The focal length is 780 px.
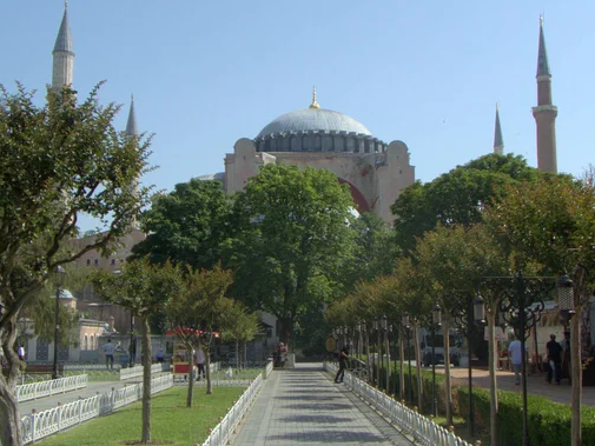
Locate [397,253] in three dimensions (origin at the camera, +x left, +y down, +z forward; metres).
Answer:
(-4.91, 1.50, 38.38)

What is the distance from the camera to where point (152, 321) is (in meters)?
44.9

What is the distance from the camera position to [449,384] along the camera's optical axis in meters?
14.6

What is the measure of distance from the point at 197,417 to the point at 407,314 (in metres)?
5.84

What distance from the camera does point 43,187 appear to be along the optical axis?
7.89 meters

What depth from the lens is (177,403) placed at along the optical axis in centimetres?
1925

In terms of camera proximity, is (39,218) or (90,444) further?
(90,444)

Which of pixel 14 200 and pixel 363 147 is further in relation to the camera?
pixel 363 147

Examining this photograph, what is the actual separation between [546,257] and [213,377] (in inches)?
863

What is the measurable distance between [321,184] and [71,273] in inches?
582

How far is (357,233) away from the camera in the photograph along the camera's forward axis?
138 ft

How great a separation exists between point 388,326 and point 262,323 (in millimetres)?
27998

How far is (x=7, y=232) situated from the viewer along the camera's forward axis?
775 centimetres

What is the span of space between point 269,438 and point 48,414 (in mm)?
3743

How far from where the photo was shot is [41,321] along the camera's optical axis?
111ft

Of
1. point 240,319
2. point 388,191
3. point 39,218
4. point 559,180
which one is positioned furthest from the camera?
point 388,191

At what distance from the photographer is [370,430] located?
48.3ft

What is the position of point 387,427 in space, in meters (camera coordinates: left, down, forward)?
(-1.71, 3.92, 14.97)

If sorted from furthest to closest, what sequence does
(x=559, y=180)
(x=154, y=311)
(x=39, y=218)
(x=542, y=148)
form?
(x=542, y=148), (x=154, y=311), (x=559, y=180), (x=39, y=218)

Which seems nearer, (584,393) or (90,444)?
(90,444)

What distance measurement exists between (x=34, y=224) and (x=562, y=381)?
51.6 feet

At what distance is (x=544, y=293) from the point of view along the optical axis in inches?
446

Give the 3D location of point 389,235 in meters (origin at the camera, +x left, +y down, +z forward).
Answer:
(-5.57, 0.79, 47.50)
